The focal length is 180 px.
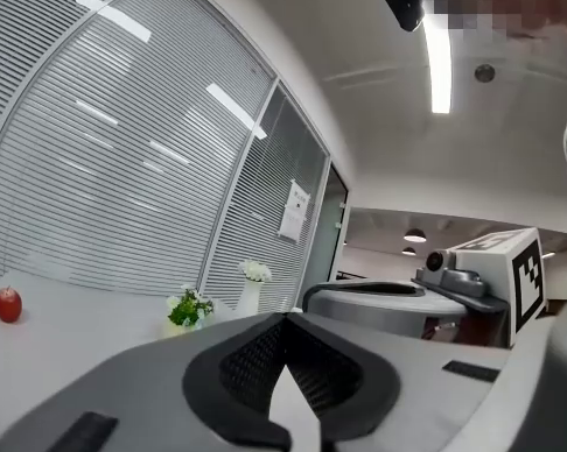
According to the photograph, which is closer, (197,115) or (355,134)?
(197,115)

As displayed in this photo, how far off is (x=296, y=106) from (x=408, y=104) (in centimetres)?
194.6

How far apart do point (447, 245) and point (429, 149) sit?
3.661 m

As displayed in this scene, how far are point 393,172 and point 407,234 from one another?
1759 mm

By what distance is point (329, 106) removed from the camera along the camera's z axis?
1.884 metres

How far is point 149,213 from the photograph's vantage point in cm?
68.5

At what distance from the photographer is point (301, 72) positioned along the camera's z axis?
1.389 meters

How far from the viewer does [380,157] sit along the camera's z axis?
275.2 centimetres

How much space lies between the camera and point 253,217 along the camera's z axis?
1.195m

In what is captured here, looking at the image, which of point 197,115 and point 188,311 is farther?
point 197,115

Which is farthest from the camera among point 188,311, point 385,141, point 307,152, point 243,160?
point 385,141

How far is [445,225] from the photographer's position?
395.5 centimetres

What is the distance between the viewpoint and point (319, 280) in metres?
2.436

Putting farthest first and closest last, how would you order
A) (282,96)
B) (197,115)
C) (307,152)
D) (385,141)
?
(385,141)
(307,152)
(282,96)
(197,115)

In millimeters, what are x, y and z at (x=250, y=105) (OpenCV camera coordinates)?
(-226, -821, 1042)

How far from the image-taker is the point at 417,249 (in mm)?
4893

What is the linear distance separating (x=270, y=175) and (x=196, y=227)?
66.2 cm

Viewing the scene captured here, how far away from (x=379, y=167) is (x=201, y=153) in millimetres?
2879

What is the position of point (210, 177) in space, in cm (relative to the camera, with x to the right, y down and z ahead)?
(-40.3, -26.8, 91.2)

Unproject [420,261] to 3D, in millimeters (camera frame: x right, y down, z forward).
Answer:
(4487, 1176, 4841)

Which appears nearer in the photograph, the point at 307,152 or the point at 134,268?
the point at 134,268

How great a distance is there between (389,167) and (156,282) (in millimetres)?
3331

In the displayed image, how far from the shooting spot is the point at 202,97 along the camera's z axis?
776 mm
